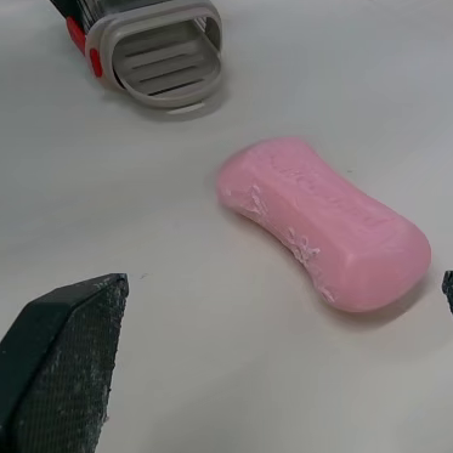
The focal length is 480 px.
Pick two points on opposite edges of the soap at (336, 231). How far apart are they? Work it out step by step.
Real size: about 8.4 cm
Edges: (247, 148), (404, 294)
Apparent size = sqrt((404 - 247)^2 + (294 - 148)^2) = 214 px
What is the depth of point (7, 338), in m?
0.067
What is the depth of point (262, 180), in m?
0.181
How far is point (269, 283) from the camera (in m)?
0.179
